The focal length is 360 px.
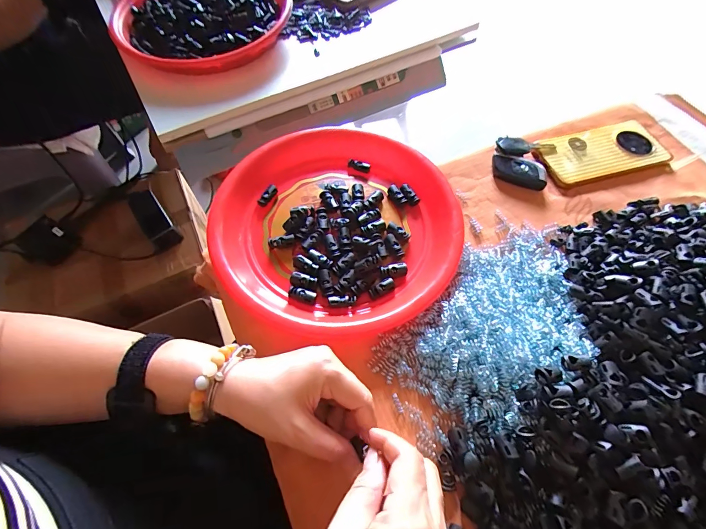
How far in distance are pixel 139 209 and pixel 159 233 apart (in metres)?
0.08

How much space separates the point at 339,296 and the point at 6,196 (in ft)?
2.69

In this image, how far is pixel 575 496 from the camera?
252mm

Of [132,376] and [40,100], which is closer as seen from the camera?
[132,376]

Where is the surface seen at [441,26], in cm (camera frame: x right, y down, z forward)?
(17.5, -47.0, 71.0)

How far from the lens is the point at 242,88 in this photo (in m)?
0.51

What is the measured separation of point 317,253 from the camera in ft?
1.21

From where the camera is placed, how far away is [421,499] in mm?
203

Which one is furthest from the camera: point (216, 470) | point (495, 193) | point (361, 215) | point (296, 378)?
point (495, 193)

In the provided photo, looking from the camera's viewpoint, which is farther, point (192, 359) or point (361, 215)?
point (361, 215)

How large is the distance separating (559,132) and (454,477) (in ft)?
1.48

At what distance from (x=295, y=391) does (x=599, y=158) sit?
1.507 ft

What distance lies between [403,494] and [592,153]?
0.46 meters

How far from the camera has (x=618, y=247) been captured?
37.2 centimetres

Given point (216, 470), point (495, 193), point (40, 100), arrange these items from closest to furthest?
point (216, 470)
point (495, 193)
point (40, 100)

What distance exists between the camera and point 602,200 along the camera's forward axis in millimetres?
428

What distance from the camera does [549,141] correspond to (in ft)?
1.52

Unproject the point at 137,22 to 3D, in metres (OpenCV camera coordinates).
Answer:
(-0.307, -0.344, 0.513)

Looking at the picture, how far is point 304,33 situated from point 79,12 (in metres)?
0.40

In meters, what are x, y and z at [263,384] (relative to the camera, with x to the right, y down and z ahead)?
(-0.063, 0.085, 0.256)

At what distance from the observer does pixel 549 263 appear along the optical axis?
0.37m

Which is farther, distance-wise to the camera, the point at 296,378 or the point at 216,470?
the point at 216,470

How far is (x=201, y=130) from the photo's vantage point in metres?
0.46
